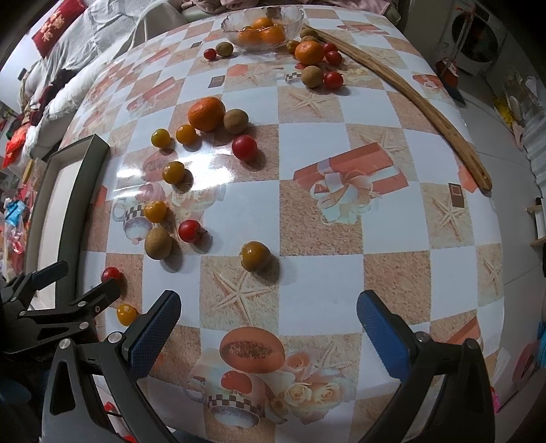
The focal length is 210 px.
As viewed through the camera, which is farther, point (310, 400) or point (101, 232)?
point (101, 232)

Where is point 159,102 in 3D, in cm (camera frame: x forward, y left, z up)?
(22.5, 15.2, 18.3)

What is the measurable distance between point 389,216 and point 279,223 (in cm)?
9.3

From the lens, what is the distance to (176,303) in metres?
0.100

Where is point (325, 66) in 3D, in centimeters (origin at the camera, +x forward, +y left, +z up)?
(19.8, -7.3, 21.1)

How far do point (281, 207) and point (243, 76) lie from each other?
18.6cm

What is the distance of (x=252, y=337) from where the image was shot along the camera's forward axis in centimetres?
15.0

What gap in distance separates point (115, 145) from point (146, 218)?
15.1 cm

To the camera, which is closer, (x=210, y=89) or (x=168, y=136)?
(x=168, y=136)

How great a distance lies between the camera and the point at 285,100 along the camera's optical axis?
0.192 m

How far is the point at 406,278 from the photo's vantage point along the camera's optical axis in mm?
140

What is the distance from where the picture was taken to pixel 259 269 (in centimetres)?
15.0

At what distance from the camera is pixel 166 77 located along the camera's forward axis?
0.240 metres

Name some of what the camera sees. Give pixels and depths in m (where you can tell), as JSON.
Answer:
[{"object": "long curved wooden stick", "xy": [419, 102], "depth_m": 0.159}, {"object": "glass bowl", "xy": [293, 15]}, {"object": "red tomato", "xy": [111, 273]}, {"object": "dull yellow-brown tomato", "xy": [255, 256], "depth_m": 0.145}]

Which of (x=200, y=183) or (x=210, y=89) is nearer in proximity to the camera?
(x=200, y=183)

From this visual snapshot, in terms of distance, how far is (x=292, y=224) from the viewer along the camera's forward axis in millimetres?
164

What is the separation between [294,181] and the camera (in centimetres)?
17.1

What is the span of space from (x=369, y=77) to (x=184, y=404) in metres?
0.415
